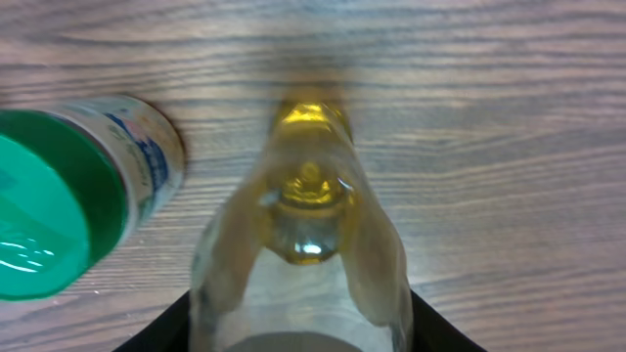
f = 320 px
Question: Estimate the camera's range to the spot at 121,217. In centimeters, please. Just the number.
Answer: 12

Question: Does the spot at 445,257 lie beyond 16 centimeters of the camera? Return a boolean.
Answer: True

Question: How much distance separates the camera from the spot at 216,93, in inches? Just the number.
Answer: 7

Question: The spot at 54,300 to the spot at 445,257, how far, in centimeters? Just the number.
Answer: 27

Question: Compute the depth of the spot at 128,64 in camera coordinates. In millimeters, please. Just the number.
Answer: 165

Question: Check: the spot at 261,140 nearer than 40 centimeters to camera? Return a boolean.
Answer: True

